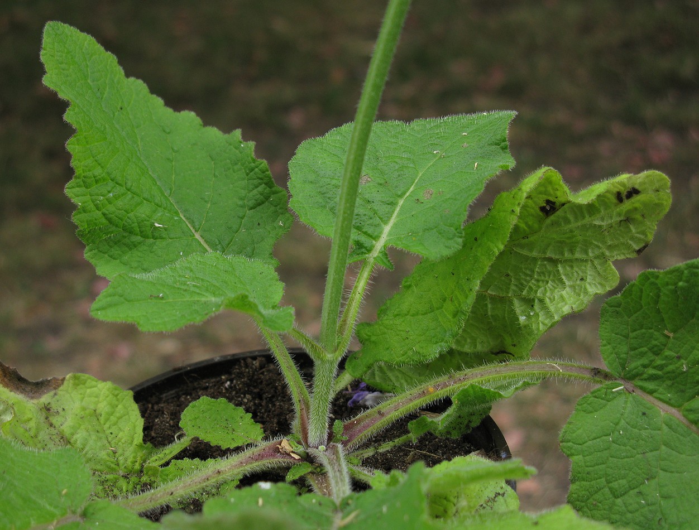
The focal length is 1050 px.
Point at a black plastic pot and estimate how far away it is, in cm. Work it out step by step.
Position in the image: (268, 394)
Opposite edges: (136, 385), (502, 435)
Span in the image = √((502 − 136)² + (435 − 385)²) = 369 px
Real span ≈ 18.7 cm
Depth = focal length × real span ÷ span in the image = 1050 × 18.7 ÷ 369 = 53.2 cm
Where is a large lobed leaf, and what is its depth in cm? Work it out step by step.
Position in the image: (515, 274)
Opposite edges: (353, 374), (666, 179)
Span in the image = √((666 − 353)² + (374 − 179)²) = 369 px
Real span ≈ 17.0 cm
Depth = focal length × real span ÷ span in the image = 1050 × 17.0 ÷ 369 = 48.4 cm
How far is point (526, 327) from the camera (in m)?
0.491
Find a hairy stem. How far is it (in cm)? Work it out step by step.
Position in the image: (455, 385)
Opposite edges: (344, 423), (611, 373)
Span in the image = √((611 − 344)² + (423 − 373)²) = 272 px
Real span ≈ 12.0 cm
Depth = focal length × real span ÷ span in the image = 1050 × 12.0 ÷ 272 = 46.3 cm
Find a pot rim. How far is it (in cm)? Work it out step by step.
Position in the image: (233, 359)
Opposite edges: (132, 387), (504, 437)
Span in the image = √((504 − 132)² + (437 − 387)²) = 375 px
Real span ≈ 19.1 cm
Depth = focal length × real span ÷ span in the image = 1050 × 19.1 ÷ 375 = 53.5 cm
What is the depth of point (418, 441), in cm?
49.6
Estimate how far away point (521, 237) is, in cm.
49.2
